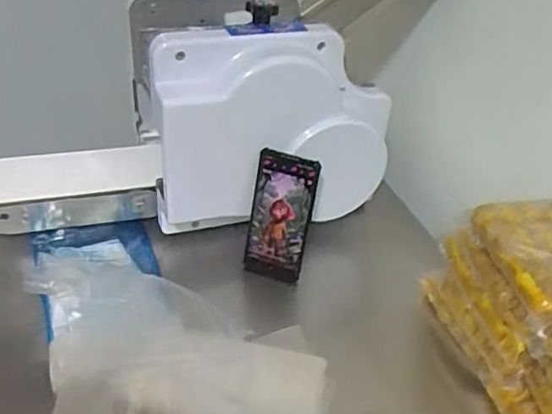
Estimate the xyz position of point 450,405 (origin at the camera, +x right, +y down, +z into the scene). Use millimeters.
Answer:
(210, 239, 697)

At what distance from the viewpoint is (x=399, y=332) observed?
78.7cm

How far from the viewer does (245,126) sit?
725 mm

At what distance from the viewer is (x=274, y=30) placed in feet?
2.21

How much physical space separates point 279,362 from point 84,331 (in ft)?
0.71

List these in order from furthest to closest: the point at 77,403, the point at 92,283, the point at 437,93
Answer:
the point at 437,93
the point at 92,283
the point at 77,403

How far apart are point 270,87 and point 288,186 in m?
0.12

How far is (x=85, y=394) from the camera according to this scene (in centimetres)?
57.4

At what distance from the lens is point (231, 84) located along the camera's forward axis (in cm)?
64.8

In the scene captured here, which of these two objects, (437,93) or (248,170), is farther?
(437,93)

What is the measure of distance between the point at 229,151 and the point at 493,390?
42.6 centimetres

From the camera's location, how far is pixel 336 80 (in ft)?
2.40

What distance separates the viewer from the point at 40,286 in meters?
0.64

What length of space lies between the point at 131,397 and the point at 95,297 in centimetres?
13.1

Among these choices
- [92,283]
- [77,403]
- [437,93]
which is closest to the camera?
[77,403]

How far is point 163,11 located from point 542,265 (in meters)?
0.54

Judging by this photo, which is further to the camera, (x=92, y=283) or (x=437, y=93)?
(x=437, y=93)

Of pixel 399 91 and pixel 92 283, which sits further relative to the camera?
pixel 399 91

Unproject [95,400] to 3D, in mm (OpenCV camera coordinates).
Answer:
(-178, 190, 573)

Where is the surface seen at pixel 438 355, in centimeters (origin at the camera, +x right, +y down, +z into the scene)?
(20.6, 18.7, 73.4)

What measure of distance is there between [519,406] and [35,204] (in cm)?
60.7

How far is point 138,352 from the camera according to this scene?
60.0cm

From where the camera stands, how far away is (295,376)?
0.61m
